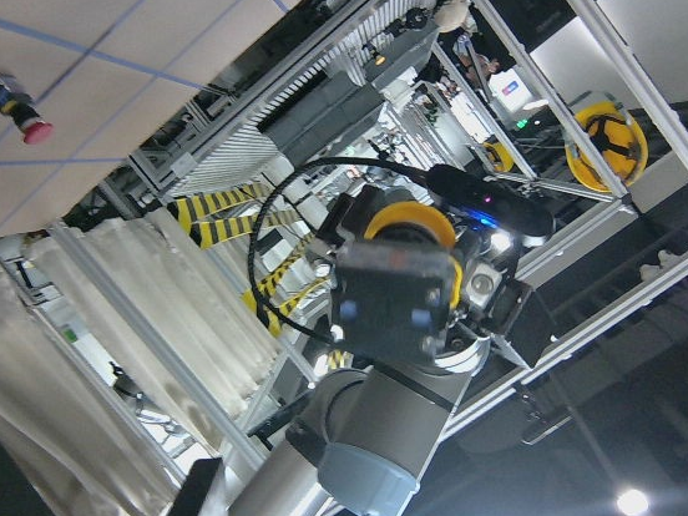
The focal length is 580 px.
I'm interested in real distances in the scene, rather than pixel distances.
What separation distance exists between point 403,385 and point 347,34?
1.614 m

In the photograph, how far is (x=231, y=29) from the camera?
1.078 meters

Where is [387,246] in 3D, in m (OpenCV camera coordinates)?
(0.024, -0.007, 0.321)

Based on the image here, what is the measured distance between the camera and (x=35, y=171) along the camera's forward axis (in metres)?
1.019

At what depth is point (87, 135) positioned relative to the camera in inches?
40.99

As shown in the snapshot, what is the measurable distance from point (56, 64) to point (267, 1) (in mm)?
462

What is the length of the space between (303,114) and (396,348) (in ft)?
5.950

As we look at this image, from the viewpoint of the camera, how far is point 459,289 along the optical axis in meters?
0.322

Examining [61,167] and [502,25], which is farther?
[502,25]

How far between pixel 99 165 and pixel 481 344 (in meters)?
1.052

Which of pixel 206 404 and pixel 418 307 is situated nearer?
pixel 418 307

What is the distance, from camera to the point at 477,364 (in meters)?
0.445

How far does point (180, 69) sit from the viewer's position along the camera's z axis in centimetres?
107.3

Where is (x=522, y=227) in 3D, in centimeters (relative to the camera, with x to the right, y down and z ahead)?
(12.3, -2.1, 39.9)

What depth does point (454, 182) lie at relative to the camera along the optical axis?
40.9 cm

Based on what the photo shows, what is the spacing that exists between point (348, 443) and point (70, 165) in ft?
2.962

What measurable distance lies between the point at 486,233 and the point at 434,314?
10.6 cm

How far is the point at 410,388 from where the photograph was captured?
45.7 centimetres

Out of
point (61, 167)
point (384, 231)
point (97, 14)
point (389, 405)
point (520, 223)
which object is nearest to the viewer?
point (384, 231)

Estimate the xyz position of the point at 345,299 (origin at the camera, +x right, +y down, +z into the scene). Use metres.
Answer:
(0.001, 0.024, 0.335)

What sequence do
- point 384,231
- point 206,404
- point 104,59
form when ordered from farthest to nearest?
point 206,404, point 104,59, point 384,231

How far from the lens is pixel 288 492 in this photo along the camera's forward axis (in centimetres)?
55.8

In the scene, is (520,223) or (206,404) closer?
(520,223)
